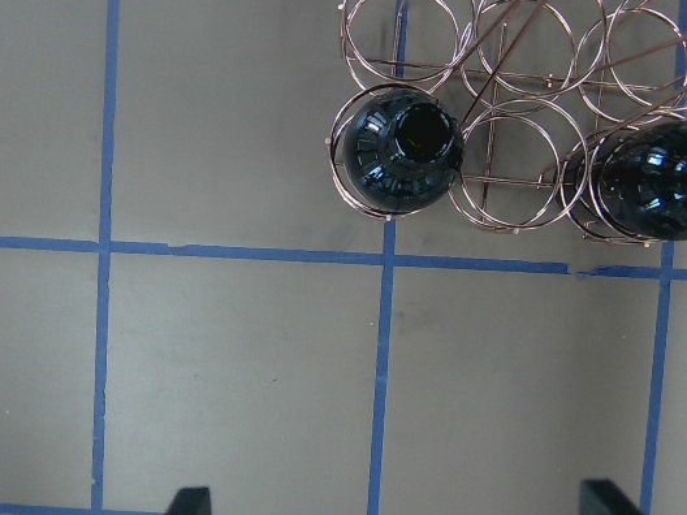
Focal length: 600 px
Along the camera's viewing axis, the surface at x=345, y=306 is 0.520 meters out.
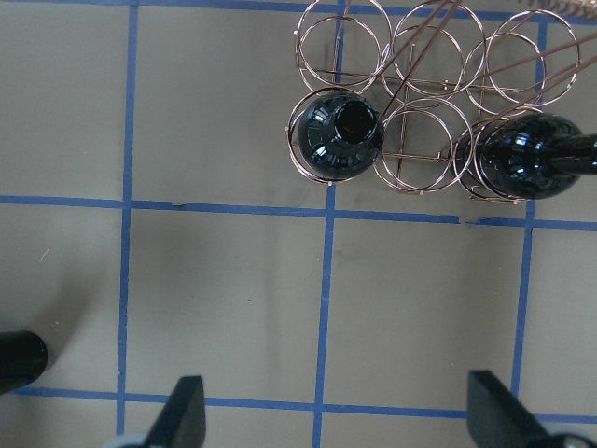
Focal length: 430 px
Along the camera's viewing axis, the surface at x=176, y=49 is 0.508 meters out.
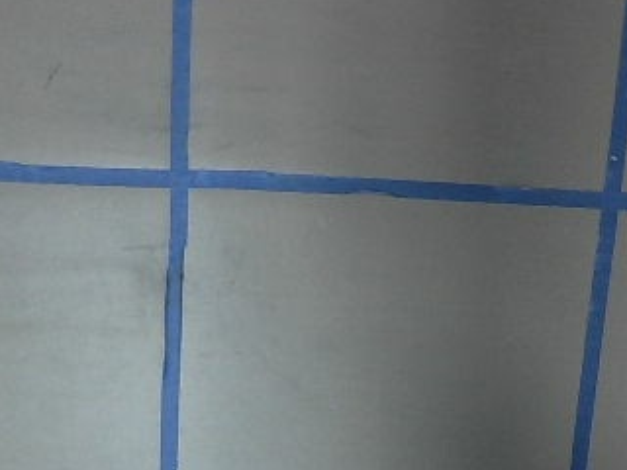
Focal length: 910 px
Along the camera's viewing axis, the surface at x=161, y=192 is 0.504 meters out.
